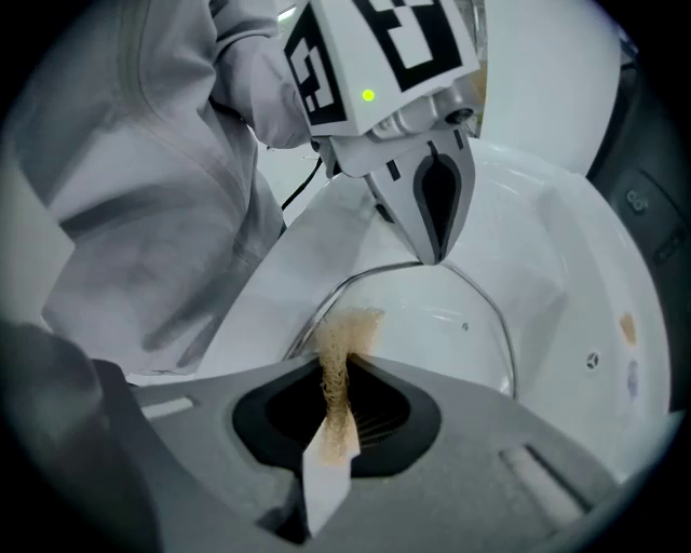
(1) What is the depth value of point <321, 201>? Say it as you would aloud.
Solution: one hundred eighty millimetres
(2) From where this photo was taken, how far away is point <478, 315>? Say it as you would aloud.
Solution: one hundred eighty-five millimetres
(3) Which one is farther, camera-wise: point <471, 256> or point <339, 365>?
Solution: point <471, 256>
(4) Say which is more distant from the camera: point <449, 309> or point <395, 375>.
Solution: point <449, 309>
